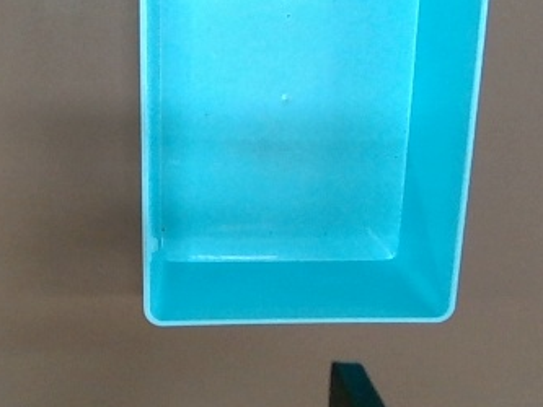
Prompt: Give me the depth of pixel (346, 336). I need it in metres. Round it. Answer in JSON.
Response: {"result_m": 0.62}

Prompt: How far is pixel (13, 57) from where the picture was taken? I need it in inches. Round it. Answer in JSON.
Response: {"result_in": 20}

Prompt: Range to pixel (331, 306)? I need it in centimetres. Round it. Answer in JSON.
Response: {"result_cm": 52}

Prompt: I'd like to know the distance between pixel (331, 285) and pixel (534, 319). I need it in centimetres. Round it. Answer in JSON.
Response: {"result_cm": 22}

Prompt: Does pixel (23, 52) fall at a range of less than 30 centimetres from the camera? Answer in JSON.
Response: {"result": false}

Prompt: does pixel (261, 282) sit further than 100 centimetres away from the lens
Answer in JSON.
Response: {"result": false}

